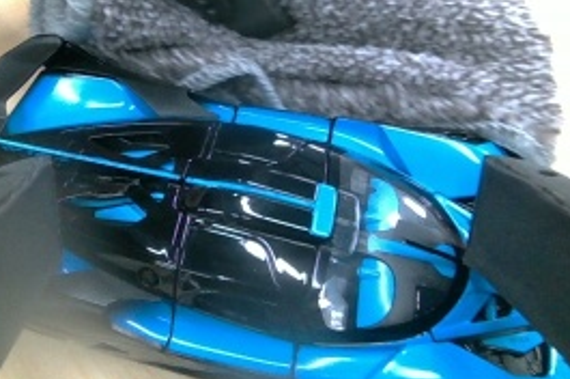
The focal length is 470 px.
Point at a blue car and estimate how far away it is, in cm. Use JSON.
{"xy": [263, 225], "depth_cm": 9.3}
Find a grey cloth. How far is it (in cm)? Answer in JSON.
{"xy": [414, 48], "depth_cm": 11.7}
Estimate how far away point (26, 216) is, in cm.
7.4
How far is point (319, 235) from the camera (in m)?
0.092
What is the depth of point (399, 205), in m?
0.100
